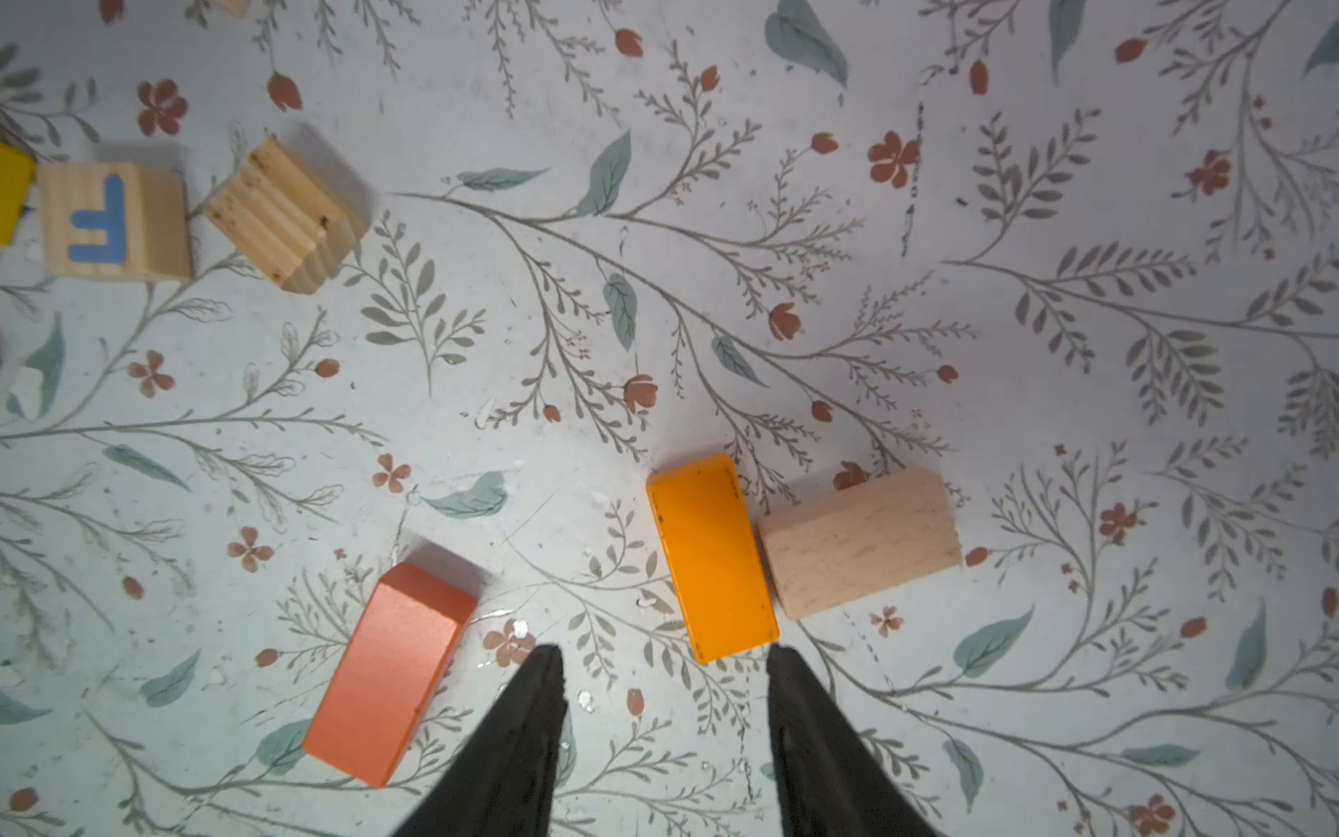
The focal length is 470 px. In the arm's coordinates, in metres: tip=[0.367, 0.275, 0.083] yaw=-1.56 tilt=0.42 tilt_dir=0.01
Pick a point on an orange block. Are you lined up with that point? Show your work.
Orange block: at (415, 614)
Spot straight below the gripper: (660, 554)
Error right in the image ≈ -0.076 m
Error up in the image ≈ -0.012 m
Image right, in the arm's axes = (cos(yaw), sin(yaw)) = (cos(-1.56), sin(-1.56)) = (0.011, -1.000)
Image up, in the arm's axes = (-sin(yaw), cos(yaw)) = (1.000, 0.011)
Move = error right · image right + error up · image up = -0.076 · (0.011, -1.000) + (-0.012) · (1.000, 0.011) = (-0.013, 0.076) m
Target = tip + move = (0.367, 0.275) + (-0.013, 0.076) = (0.354, 0.351) m
Distance to move = √((-0.013)² + 0.076²) = 0.077 m
Lined up (within 0.02 m)? 0.077 ≥ 0.02, so no
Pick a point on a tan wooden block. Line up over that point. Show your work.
Tan wooden block: at (867, 538)
Spot straight below the gripper: (660, 554)
Error right in the image ≈ 0.066 m
Error up in the image ≈ 0.008 m
Image right, in the arm's axes = (cos(yaw), sin(yaw)) = (cos(-1.56), sin(-1.56)) = (0.011, -1.000)
Image up, in the arm's axes = (-sin(yaw), cos(yaw)) = (1.000, 0.011)
Move = error right · image right + error up · image up = 0.066 · (0.011, -1.000) + 0.008 · (1.000, 0.011) = (0.009, -0.066) m
Target = tip + move = (0.367, 0.275) + (0.009, -0.066) = (0.376, 0.209) m
Distance to move = √(0.009² + (-0.066)²) = 0.067 m
Lined up already (within 0.02 m)? 0.067 ≥ 0.02, so no
